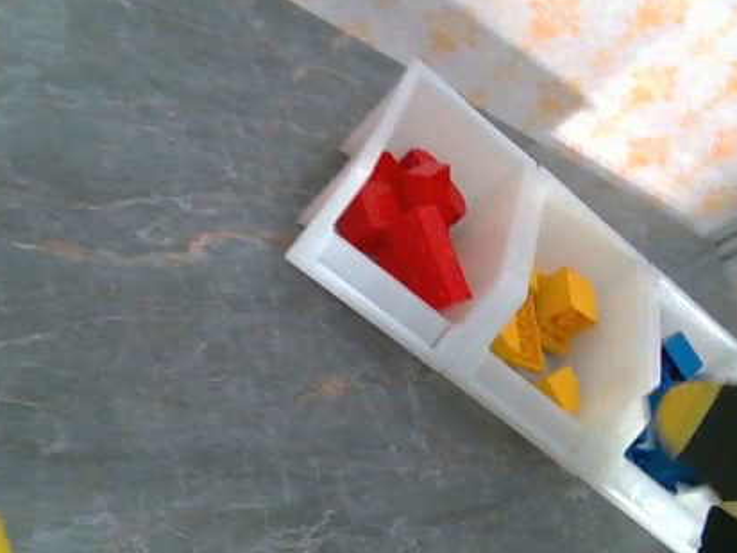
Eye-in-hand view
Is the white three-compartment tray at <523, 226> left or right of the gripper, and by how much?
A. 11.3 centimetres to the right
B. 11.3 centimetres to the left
A.
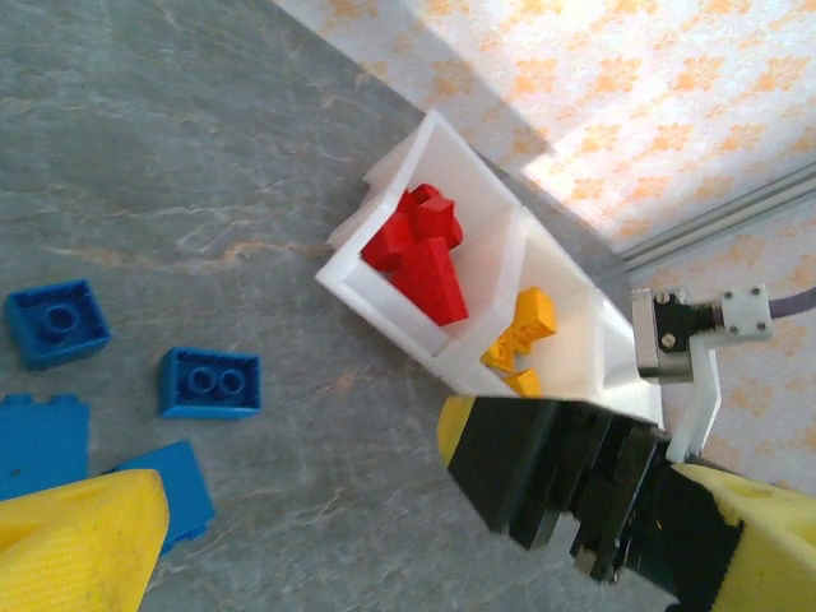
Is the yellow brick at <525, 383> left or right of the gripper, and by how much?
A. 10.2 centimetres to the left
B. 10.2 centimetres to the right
B.
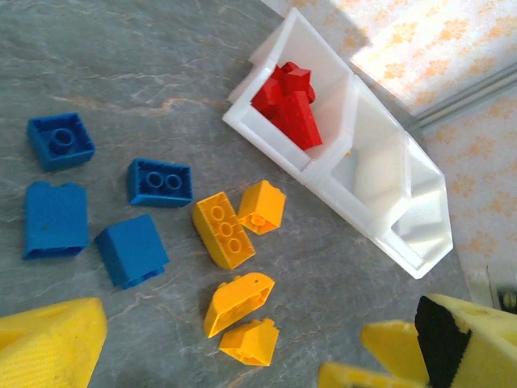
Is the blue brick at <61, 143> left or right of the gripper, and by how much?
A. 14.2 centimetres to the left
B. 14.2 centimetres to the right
A.
